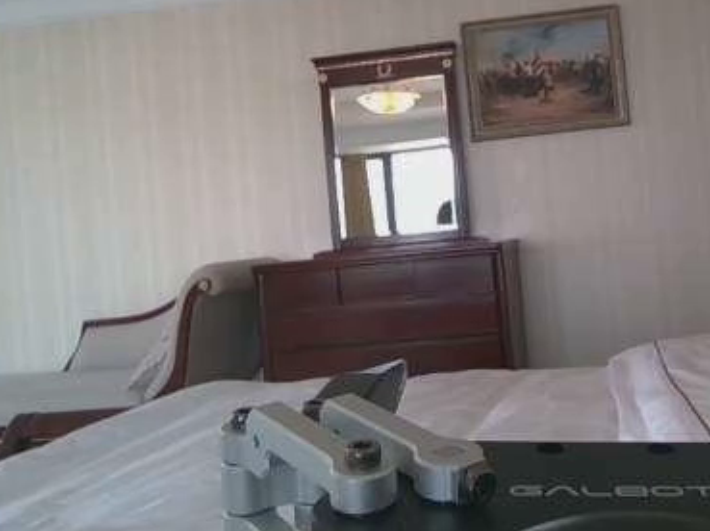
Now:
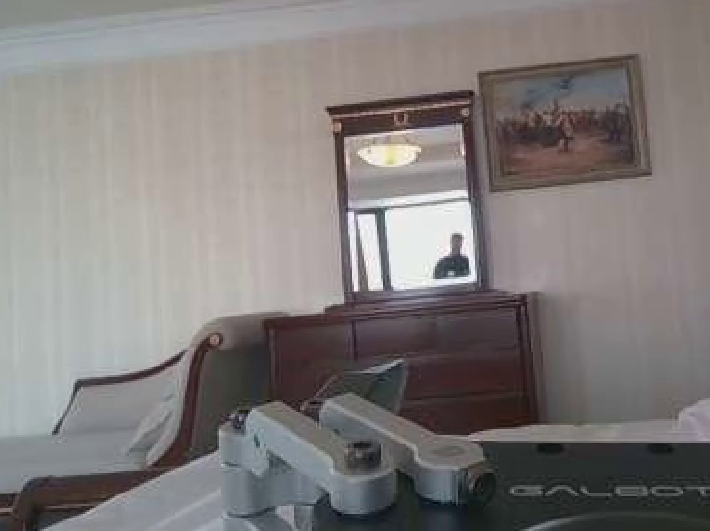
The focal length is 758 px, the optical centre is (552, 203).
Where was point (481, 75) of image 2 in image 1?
[464, 26]
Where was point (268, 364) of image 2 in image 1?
[257, 308]
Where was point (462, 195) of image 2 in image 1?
[445, 143]
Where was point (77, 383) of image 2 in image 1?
[85, 324]
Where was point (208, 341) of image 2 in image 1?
[198, 287]
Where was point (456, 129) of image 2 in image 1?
[440, 80]
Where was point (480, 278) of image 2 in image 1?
[461, 225]
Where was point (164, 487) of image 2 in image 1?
[119, 424]
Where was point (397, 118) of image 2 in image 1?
[380, 69]
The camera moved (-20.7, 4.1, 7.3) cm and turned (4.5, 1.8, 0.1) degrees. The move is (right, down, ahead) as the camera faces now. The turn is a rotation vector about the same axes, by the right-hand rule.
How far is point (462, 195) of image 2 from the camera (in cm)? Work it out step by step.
In image 1: (445, 143)
Lens distortion: small
With the camera's turn undone = (445, 143) rotated by (-4.5, -1.8, -0.1) degrees = (421, 203)
Shift in x = 421 - 462 = -41 px
Pixels from centre = 421 - 552 = -131 px
Depth = (focal length * move right - pixels from centre * move ahead) / shift = (758 * (-20.7) - (-131) * 7.3) / (-41) = (-15690.6 - (-956.3)) / (-41) = -14734.3 / (-41) = 359.4 cm
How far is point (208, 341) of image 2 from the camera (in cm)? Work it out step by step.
In image 1: (198, 287)
Lens distortion: small
With the camera's turn undone = (198, 287) rotated by (-4.5, -1.8, -0.1) degrees = (164, 350)
Shift in x = 164 - 208 = -44 px
Pixels from centre = 164 - 552 = -388 px
Depth = (focal length * move right - pixels from centre * move ahead) / shift = (758 * (-20.7) - (-388) * 7.3) / (-44) = (-15690.6 - (-2832.4)) / (-44) = -12858.2 / (-44) = 292.2 cm
